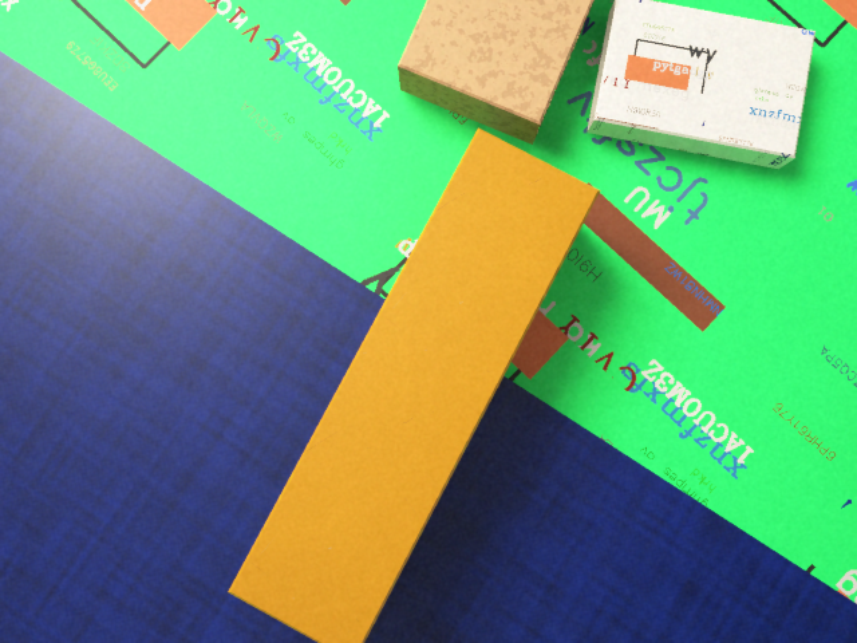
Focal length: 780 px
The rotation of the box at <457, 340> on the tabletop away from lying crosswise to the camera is 62 deg.
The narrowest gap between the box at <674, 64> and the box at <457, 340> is 0.030 m.
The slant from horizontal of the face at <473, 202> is 0 deg.
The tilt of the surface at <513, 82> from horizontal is 0 deg.
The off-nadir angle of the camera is 5 deg.
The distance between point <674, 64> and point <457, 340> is 0.127 m.
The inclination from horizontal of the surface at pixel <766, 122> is 0 deg.
